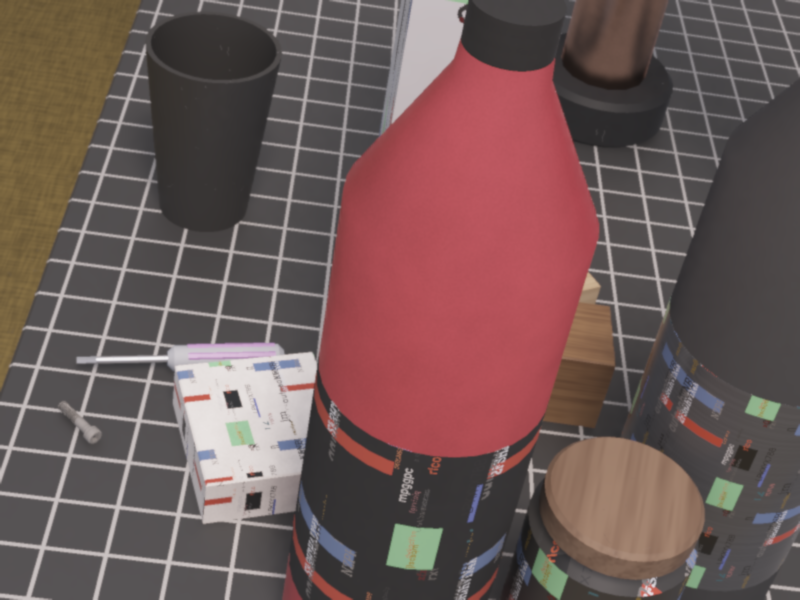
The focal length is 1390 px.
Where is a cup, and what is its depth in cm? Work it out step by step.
Pixel: (209, 113)
Opposite edges: (210, 12), (228, 227)
Apparent span = √((228 − 210)² + (227 − 12)²) = 216 px
Real span ≈ 12.3 cm
Distance = focal length × real span / apparent span = 1390 × 12.3 / 216 = 79.2 cm
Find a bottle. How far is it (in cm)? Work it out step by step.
Pixel: (444, 324)
Opposite edges: (329, 285), (572, 322)
Apparent span = √((572 − 329)² + (322 − 285)²) = 246 px
Real span ≈ 8.4 cm
Distance = focal length × real span / apparent span = 1390 × 8.4 / 246 = 47.5 cm
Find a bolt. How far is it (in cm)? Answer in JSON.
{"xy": [80, 423], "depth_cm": 67.7}
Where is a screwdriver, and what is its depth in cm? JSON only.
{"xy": [195, 354], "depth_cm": 71.4}
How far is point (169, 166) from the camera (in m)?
0.784
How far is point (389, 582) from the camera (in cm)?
53.6
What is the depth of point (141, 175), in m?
0.844
